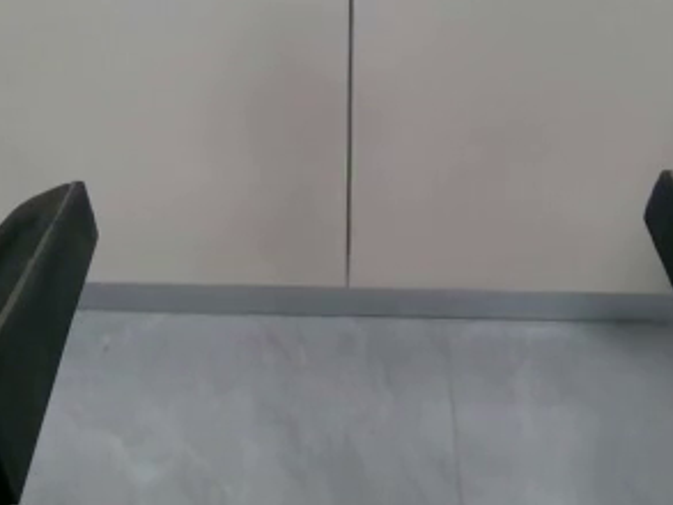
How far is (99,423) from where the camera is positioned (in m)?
0.90

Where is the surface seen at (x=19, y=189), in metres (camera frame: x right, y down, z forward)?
(-0.331, -0.066, 0.775)

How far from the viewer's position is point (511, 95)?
69.6cm

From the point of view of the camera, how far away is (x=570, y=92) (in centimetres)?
69.2

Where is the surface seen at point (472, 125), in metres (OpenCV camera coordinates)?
(0.130, -0.122, 0.721)

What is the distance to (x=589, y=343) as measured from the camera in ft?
3.23

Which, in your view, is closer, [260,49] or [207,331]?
[260,49]

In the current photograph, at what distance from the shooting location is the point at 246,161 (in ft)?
2.48

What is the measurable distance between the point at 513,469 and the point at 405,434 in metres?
0.13

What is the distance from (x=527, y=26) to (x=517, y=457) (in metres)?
0.49

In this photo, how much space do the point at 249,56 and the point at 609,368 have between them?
60.4 cm

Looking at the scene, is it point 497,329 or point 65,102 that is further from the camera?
point 497,329

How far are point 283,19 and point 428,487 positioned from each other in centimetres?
52.8

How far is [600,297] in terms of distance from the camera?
3.230ft

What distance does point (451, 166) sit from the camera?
758mm

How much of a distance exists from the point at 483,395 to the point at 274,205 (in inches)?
14.11

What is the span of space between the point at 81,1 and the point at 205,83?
0.13 meters

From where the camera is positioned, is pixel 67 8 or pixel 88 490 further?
pixel 88 490

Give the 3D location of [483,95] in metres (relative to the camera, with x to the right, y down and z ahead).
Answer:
(0.136, -0.146, 0.696)

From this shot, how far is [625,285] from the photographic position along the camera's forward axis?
88.8 centimetres

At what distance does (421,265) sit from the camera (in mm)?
871
